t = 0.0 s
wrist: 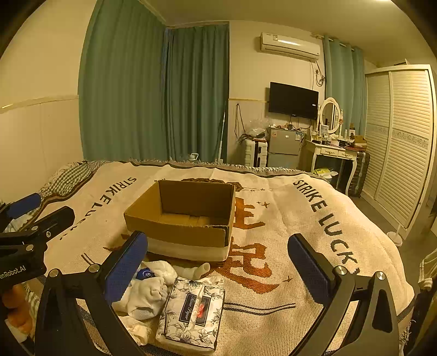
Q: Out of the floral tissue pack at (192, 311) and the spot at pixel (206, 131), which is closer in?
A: floral tissue pack at (192, 311)
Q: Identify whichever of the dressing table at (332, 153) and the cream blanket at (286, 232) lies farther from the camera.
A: dressing table
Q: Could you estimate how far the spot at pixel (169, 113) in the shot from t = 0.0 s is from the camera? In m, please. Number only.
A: 2.23
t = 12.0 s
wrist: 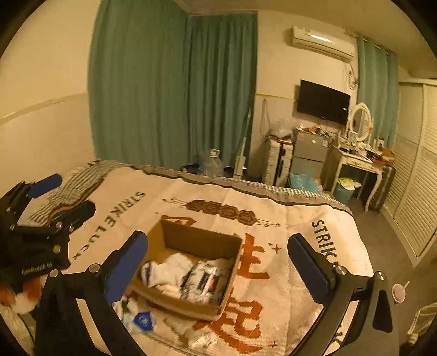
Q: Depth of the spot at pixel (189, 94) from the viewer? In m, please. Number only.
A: 2.10
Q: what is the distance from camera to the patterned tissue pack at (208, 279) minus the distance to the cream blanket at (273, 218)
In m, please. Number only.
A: -0.25
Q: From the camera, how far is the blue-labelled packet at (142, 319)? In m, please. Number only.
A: 0.25
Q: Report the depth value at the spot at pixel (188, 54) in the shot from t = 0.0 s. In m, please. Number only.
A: 1.94
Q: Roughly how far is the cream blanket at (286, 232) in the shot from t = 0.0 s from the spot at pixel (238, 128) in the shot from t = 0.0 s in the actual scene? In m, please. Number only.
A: 2.06
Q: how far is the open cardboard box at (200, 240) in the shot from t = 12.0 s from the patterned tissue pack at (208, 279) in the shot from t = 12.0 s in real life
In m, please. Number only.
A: 0.11
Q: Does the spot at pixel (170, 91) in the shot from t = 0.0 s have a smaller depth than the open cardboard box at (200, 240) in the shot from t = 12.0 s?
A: Nope.
